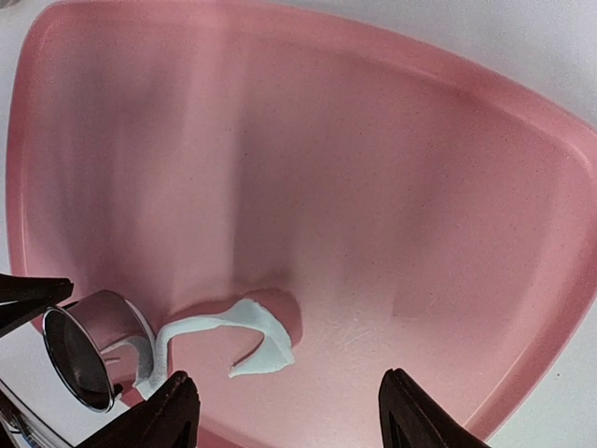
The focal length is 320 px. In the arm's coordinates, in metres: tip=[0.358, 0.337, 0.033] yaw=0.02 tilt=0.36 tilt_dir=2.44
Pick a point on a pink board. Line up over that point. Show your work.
Pink board: pixel (373, 167)
Where the gripper would land: (320, 332)
Offset right in the image ≈ 0.017 m
Offset up in the image ≈ 0.067 m
Image right, in the arm's axes = (cos(yaw), sin(yaw)) = (cos(0.02), sin(0.02)) = (1.000, 0.020)
Image up, in the arm's axes = (-sin(yaw), cos(yaw)) = (-0.020, 1.000)
Move = offset right · image right + offset up · image up = 0.017 · (1.000, 0.020) + 0.067 · (-0.020, 1.000) = (0.016, 0.067) m
Goal = tip + move = (0.358, 0.337) + (0.016, 0.067) = (0.374, 0.404) m
Length of the move = √(0.016² + 0.067²) = 0.069 m
Lined up to begin with (within 0.02 m)? 0.069 ≥ 0.02, so no
